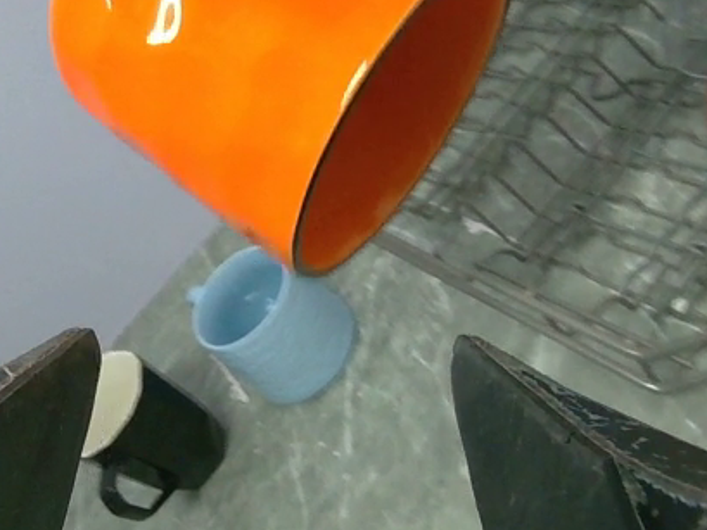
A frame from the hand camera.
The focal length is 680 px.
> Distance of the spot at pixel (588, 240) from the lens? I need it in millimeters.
472mm
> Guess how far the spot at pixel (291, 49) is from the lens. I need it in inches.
5in
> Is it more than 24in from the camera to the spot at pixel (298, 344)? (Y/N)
N
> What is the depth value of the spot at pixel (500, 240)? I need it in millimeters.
511mm
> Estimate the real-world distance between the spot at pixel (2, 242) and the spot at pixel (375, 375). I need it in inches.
15in
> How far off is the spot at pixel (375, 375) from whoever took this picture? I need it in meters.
0.50m
